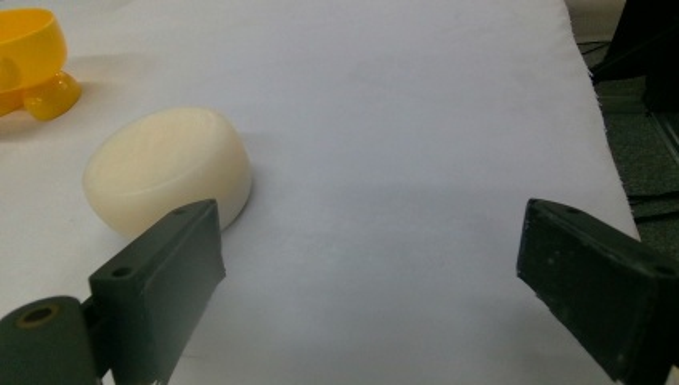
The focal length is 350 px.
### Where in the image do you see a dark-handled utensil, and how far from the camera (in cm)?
not found

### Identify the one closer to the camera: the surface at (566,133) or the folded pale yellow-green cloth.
can't see any folded pale yellow-green cloth

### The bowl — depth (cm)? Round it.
approx. 23 cm

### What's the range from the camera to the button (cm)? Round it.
can't see any button

